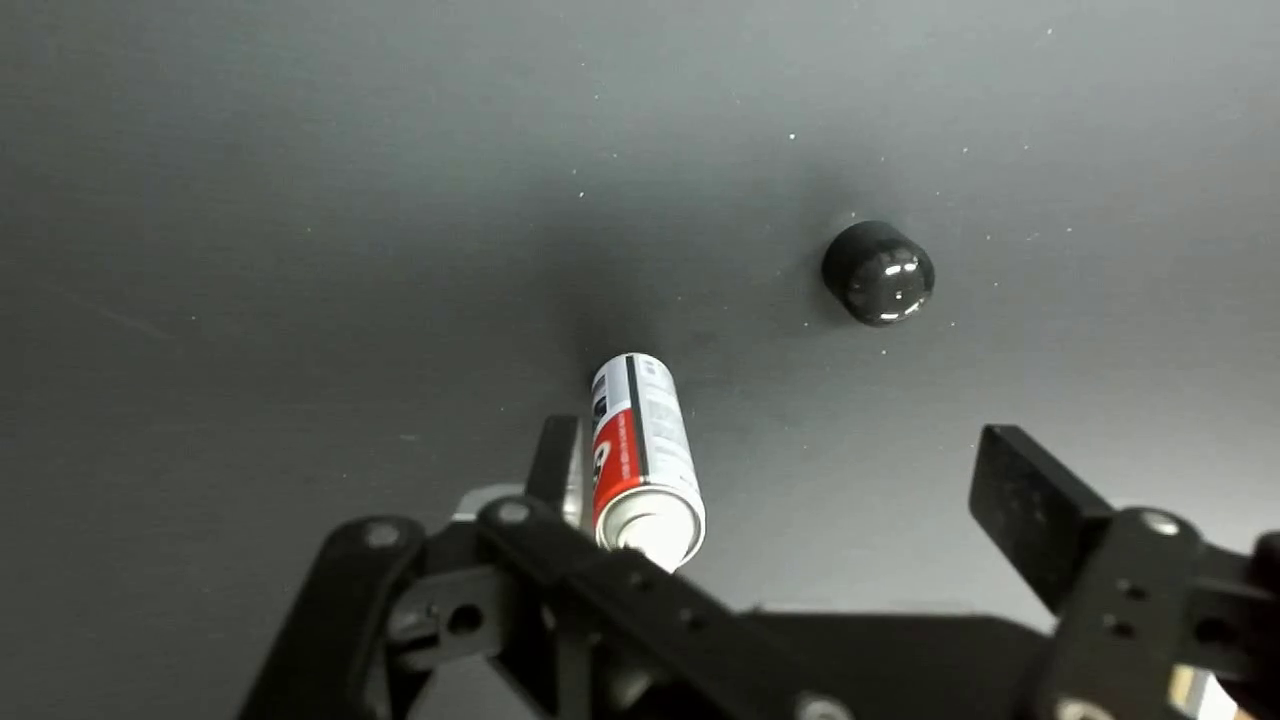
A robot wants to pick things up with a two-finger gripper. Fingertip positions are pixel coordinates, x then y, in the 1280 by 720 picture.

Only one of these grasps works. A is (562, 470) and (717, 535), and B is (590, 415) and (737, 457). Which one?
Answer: A

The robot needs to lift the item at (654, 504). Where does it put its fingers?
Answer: [[582, 462], [720, 507]]

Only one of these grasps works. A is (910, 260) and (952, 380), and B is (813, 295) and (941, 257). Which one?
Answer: B

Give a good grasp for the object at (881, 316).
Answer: [[828, 315], [920, 222]]

